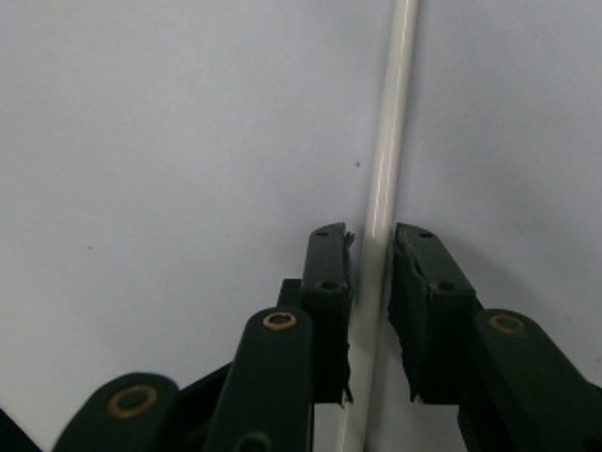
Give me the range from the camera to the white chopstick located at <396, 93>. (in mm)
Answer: 106 millimeters
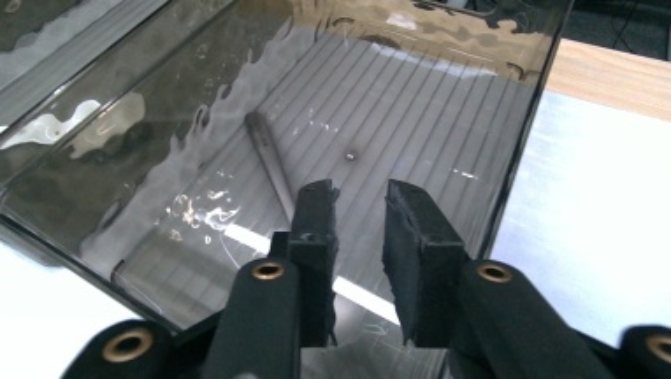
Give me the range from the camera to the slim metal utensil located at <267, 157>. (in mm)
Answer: 229 millimeters
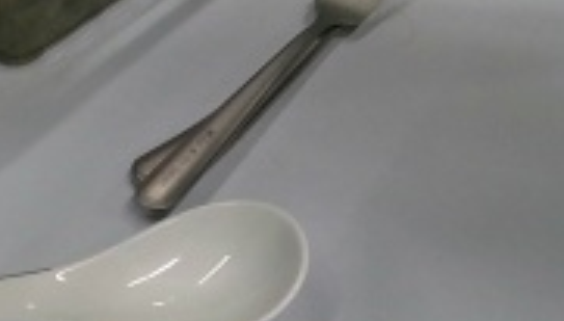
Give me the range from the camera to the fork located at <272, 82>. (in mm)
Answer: 261 millimeters
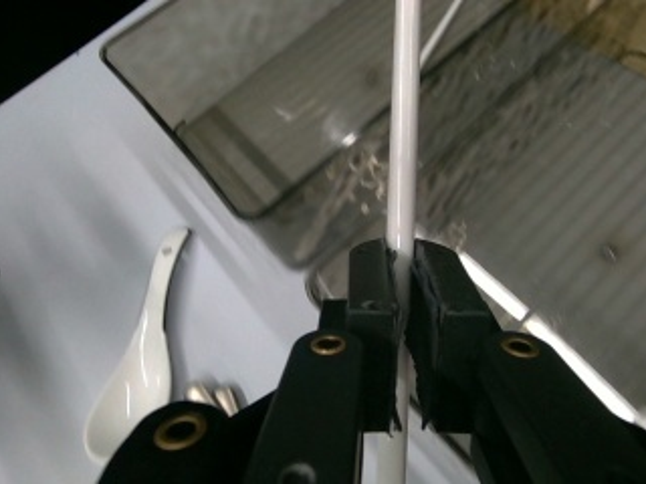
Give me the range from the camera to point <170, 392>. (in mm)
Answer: 250 millimeters
